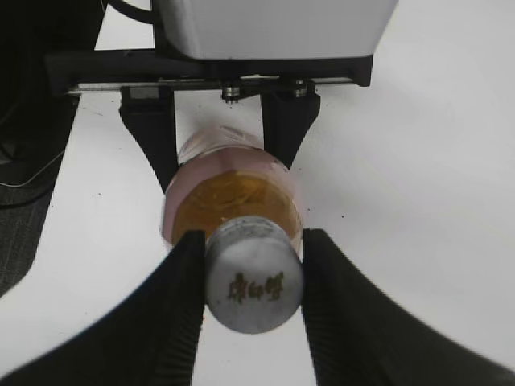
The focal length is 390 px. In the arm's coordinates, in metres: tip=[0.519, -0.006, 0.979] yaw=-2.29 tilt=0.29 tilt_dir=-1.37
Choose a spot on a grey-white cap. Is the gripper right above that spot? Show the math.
Grey-white cap: at (254, 283)
Going straight down, the gripper lands at: (255, 260)
Gap right in the image ≈ -0.004 m
Gap up in the image ≈ 0.000 m
Image right, in the arm's axes = (cos(yaw), sin(yaw)) = (cos(-2.29), sin(-2.29)) = (-0.659, -0.752)
Image up, in the arm's axes = (-sin(yaw), cos(yaw)) = (0.752, -0.659)
Move = gap right × image right + gap up × image up = -0.004 × (-0.659, -0.752) + 0.000 × (0.752, -0.659) = (0.003, 0.003) m
New position = tip + move = (0.519, -0.006) + (0.003, 0.003) = (0.522, -0.003) m
Distance to move = √(0.003² + 0.003²) = 0.004 m
Lined up (within 0.02 m)? 0.004 < 0.02, so yes
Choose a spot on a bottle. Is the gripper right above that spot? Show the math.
Bottle: at (232, 197)
Going straight down, the gripper lands at: (255, 260)
Gap right in the image ≈ -0.003 m
Gap up in the image ≈ 0.014 m
Image right, in the arm's axes = (cos(yaw), sin(yaw)) = (cos(-2.29), sin(-2.29)) = (-0.659, -0.752)
Image up, in the arm's axes = (-sin(yaw), cos(yaw)) = (0.752, -0.659)
Move = gap right × image right + gap up × image up = -0.003 × (-0.659, -0.752) + 0.014 × (0.752, -0.659) = (0.013, -0.007) m
New position = tip + move = (0.519, -0.006) + (0.013, -0.007) = (0.532, -0.013) m
Distance to move = √(0.013² + (-0.007)²) = 0.015 m
Lined up (within 0.02 m)? 0.015 < 0.02, so yes
